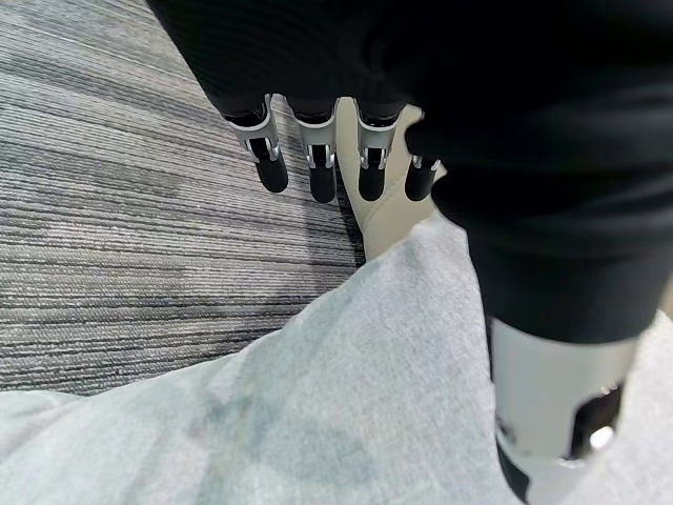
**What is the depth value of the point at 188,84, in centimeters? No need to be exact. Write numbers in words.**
fifty centimetres

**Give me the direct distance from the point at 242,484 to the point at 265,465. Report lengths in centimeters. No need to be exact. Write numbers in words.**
one centimetre

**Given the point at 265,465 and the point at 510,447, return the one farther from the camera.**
the point at 265,465

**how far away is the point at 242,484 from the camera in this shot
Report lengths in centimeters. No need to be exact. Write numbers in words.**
twelve centimetres

